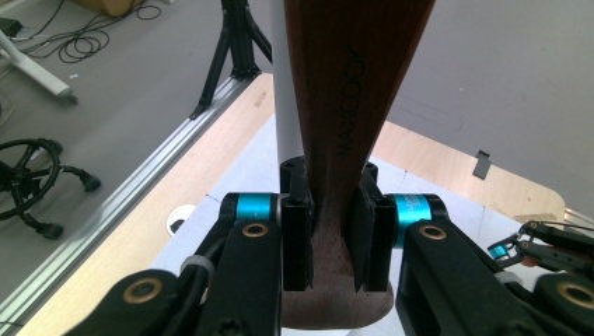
distance from the spoon at <346, 133> to the surface at <478, 114>: 1.6 metres.
depth to the surface at <433, 34>: 1.8 metres.
camera range to the surface at <478, 114>: 1.4 metres.
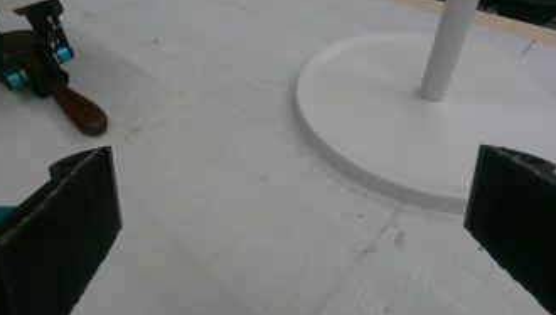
distance from the white stand at <435, 112> to the surface at <0, 103>: 0.4 metres.
depth to the surface at <297, 32>: 0.4 metres.
camera range to the white stand at <435, 112>: 0.3 metres.
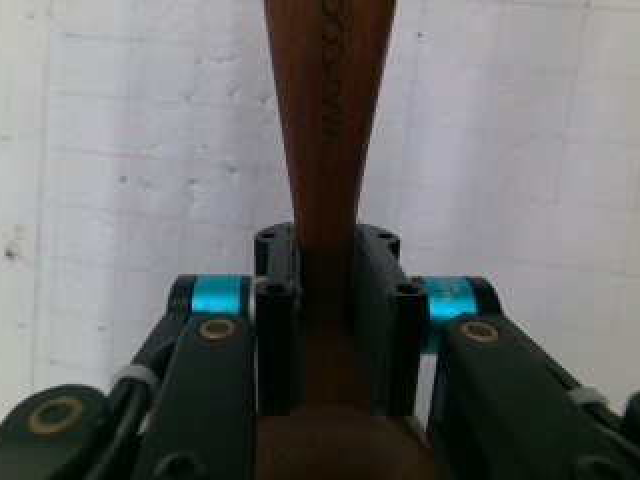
distance from the handle at <329, 151> to the surface at <553, 177>: 0.1 metres.
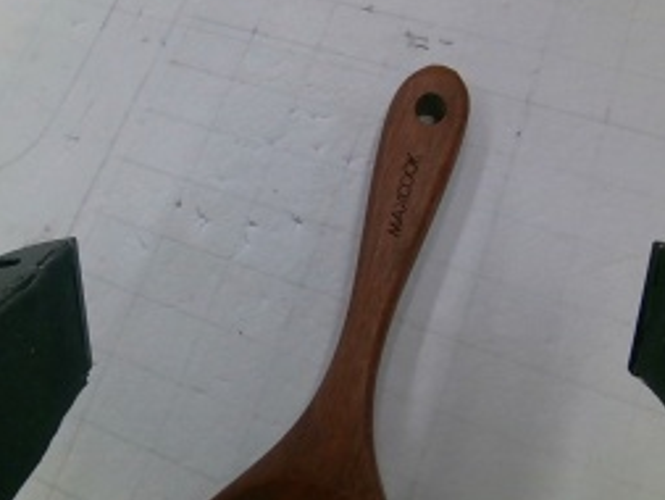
distance from the surface at <45, 161> to the surface at <361, 201>: 0.1 metres.
